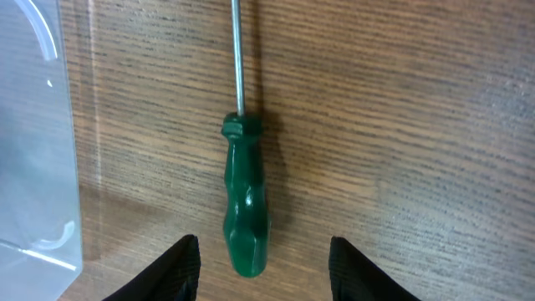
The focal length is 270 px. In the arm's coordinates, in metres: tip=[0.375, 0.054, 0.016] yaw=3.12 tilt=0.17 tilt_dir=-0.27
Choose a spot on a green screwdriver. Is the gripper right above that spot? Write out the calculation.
Green screwdriver: at (247, 220)
Where the gripper would land: (271, 220)
Error right in the image ≈ -0.009 m
Error up in the image ≈ 0.003 m
Image right, in the arm's axes = (cos(yaw), sin(yaw)) = (cos(3.12), sin(3.12)) = (-1.000, 0.022)
Image up, in the arm's axes = (-sin(yaw), cos(yaw)) = (-0.022, -1.000)
Move = error right * image right + error up * image up = -0.009 * (-1.000, 0.022) + 0.003 * (-0.022, -1.000) = (0.009, -0.003) m
Goal = tip + move = (0.375, 0.054) + (0.009, -0.003) = (0.384, 0.051) m
Distance to move = sqrt(0.009^2 + (-0.003)^2) = 0.009 m
Lined up (within 0.02 m)? 0.009 < 0.02, so yes
